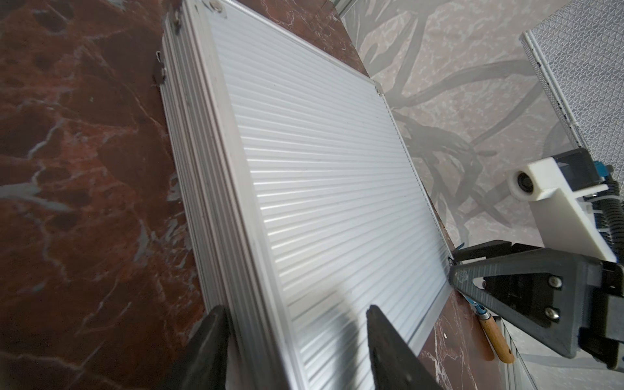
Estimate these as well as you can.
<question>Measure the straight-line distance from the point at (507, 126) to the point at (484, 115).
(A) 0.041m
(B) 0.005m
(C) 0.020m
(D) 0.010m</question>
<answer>A</answer>
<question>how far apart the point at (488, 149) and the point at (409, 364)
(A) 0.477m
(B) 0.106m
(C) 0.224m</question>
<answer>A</answer>
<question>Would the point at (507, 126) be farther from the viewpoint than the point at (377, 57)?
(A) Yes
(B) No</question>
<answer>B</answer>
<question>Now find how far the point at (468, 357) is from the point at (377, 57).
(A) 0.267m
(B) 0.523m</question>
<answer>B</answer>
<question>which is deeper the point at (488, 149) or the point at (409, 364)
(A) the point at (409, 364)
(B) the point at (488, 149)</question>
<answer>B</answer>
